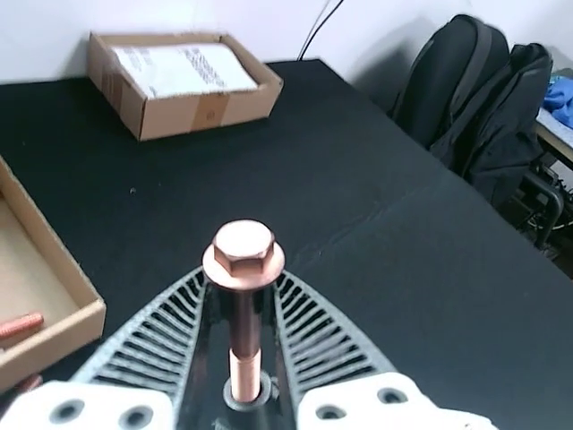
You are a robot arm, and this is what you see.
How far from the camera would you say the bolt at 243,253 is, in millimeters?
112
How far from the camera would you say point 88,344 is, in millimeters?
324
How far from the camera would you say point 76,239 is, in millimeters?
382
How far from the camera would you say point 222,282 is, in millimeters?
113
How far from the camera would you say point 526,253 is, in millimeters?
609
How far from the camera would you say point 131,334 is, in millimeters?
96
